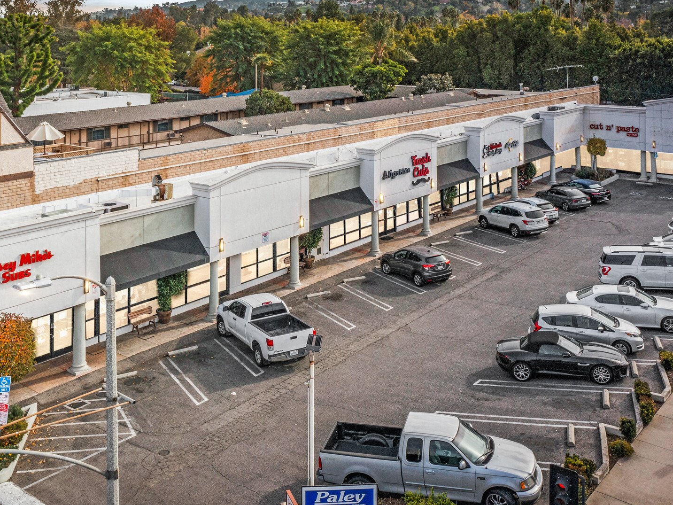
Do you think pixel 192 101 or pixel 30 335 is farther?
pixel 192 101

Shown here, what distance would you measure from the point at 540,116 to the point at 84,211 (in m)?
40.5

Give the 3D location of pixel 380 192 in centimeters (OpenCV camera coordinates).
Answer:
(230, -318, 3839)

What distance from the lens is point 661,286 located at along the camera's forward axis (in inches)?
1341

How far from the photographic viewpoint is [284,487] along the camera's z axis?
19.0 metres

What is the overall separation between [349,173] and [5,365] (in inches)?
874

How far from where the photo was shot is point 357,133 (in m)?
49.1

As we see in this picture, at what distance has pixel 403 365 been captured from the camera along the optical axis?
88.1 ft

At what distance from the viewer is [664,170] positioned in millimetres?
59459

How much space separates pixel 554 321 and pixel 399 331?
20.4 ft

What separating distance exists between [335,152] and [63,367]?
63.3 feet

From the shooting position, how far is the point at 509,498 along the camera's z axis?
17499 millimetres

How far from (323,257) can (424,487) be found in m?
22.2

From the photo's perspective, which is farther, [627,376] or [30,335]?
[627,376]

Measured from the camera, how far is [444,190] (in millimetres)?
47208

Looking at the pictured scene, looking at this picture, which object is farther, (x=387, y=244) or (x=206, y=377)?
(x=387, y=244)

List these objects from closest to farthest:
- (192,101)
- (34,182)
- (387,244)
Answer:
(34,182) → (387,244) → (192,101)

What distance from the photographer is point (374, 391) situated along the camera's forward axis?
2474 centimetres

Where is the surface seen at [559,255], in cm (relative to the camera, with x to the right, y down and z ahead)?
(1227, 17, 4024)

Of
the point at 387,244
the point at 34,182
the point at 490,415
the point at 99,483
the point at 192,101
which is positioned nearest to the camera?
the point at 99,483

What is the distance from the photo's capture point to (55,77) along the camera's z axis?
59.6 metres

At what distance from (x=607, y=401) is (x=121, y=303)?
18.6 meters

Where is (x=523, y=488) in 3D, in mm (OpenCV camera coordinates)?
(4514, 5712, 17439)
